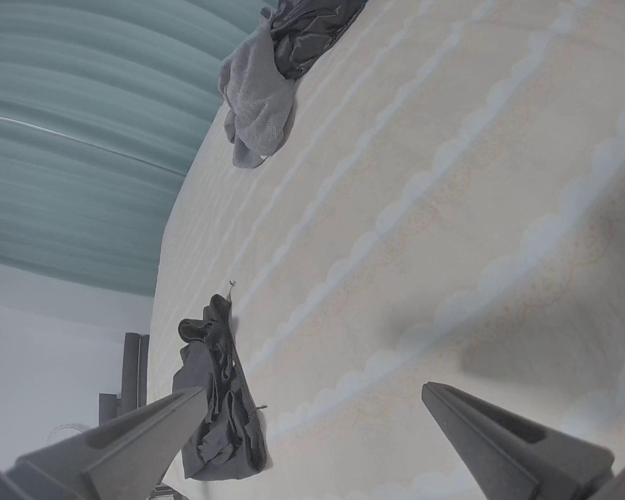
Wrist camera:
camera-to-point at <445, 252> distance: 12.5 cm
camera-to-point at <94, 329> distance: 181.4 cm
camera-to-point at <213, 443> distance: 23.9 cm
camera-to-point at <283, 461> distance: 16.4 cm
